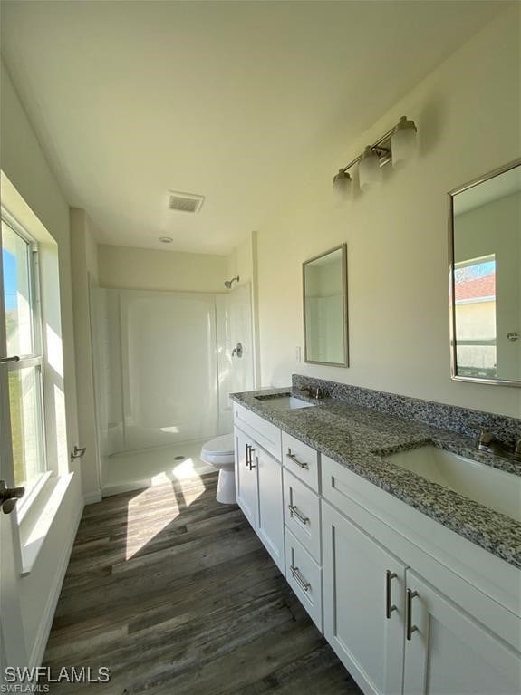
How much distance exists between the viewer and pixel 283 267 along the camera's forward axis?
89.3 inches

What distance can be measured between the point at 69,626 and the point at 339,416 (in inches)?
61.9

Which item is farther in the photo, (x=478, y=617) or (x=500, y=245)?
(x=500, y=245)

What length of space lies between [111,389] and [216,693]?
2.60 m

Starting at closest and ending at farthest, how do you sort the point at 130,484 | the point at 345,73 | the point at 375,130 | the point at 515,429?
the point at 515,429 < the point at 345,73 < the point at 375,130 < the point at 130,484

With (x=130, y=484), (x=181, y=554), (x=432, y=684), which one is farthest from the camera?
(x=130, y=484)

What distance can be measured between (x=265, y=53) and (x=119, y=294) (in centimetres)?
257

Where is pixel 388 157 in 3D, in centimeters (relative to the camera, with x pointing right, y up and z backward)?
(61, 90, -133)

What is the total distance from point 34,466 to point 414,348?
210cm

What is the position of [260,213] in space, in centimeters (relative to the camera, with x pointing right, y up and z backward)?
(0, 113, -235)

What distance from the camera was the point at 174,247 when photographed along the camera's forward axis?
3.12 meters

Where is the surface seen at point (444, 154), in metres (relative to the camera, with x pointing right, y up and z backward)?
(0.74, 0.77, -1.12)

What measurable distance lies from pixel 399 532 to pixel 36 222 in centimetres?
200

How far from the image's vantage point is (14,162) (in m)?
1.12

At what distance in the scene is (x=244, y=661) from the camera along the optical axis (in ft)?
3.65

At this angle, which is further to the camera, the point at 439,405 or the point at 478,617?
the point at 439,405

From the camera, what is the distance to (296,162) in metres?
1.70

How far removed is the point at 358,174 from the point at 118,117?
1.21 m

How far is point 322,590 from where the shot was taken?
3.61 ft

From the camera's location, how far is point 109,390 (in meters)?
2.98

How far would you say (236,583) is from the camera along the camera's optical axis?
4.80 feet

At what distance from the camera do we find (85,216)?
220 cm
